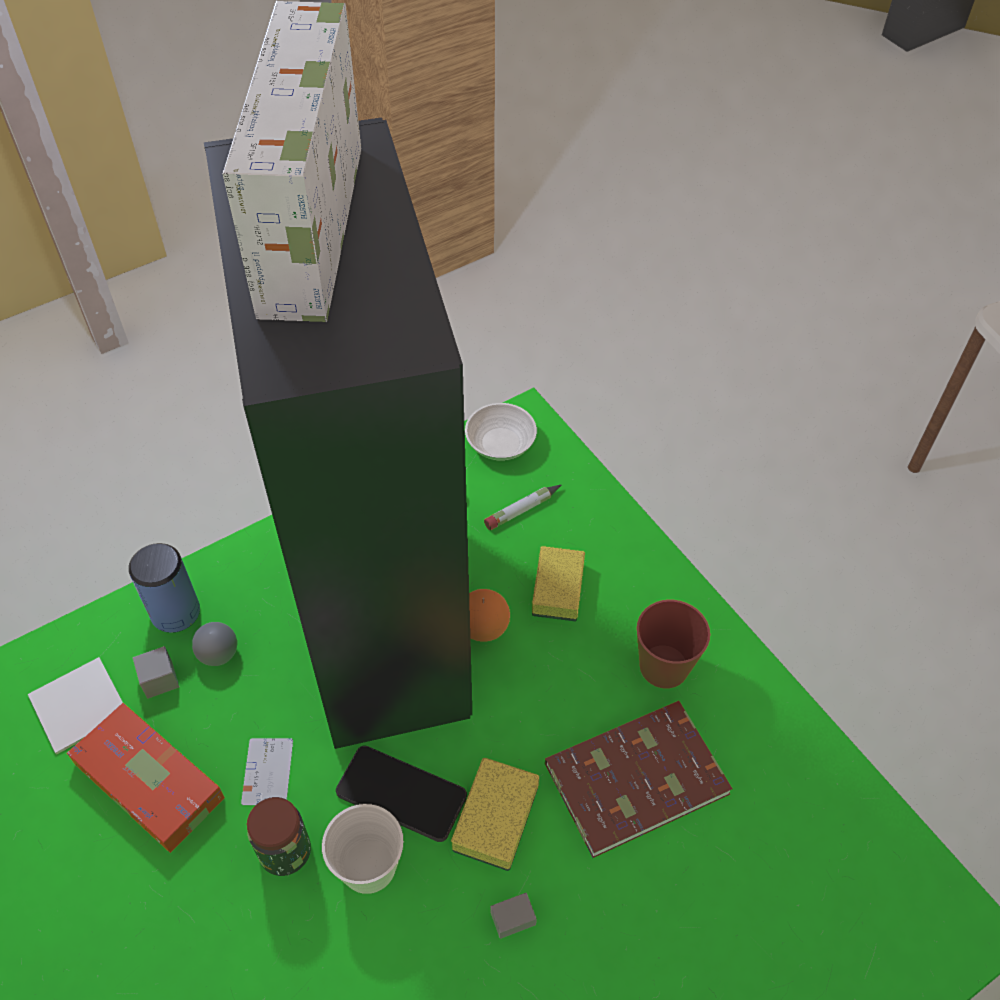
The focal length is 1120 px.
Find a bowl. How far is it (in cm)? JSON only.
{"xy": [500, 431], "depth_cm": 169.9}
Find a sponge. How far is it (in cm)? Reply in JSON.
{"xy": [495, 814], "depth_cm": 131.1}
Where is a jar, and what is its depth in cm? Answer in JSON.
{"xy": [278, 836], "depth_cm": 122.9}
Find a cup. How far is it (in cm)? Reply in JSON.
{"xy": [363, 847], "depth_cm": 131.7}
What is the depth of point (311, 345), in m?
0.92
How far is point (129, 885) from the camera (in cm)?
129.3
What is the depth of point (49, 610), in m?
2.24
